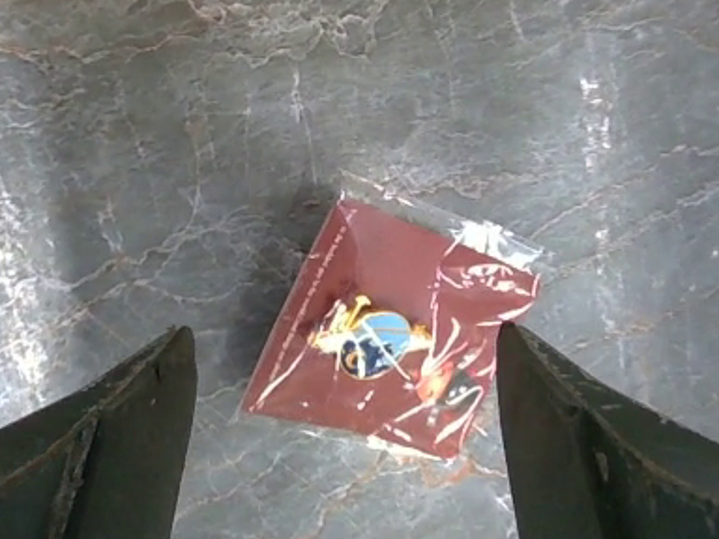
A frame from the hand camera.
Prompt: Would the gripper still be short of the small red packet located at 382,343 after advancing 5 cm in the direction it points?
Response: Nope

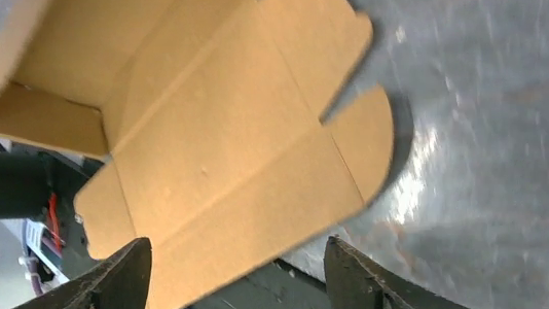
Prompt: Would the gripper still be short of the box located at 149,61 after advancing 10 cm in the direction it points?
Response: Yep

